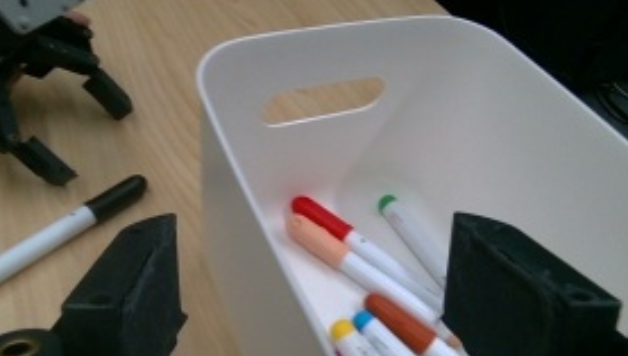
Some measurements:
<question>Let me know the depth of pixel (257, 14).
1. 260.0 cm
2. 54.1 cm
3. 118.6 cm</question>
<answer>2. 54.1 cm</answer>
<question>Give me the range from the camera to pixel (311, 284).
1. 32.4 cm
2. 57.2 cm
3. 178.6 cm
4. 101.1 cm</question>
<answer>1. 32.4 cm</answer>
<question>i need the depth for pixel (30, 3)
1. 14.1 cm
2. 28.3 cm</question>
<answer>2. 28.3 cm</answer>
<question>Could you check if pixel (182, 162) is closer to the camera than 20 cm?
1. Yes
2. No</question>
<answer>2. No</answer>
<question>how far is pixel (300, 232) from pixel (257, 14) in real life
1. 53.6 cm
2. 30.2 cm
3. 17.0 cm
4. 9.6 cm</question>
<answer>2. 30.2 cm</answer>
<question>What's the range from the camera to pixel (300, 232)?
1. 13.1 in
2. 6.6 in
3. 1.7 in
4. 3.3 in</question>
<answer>1. 13.1 in</answer>
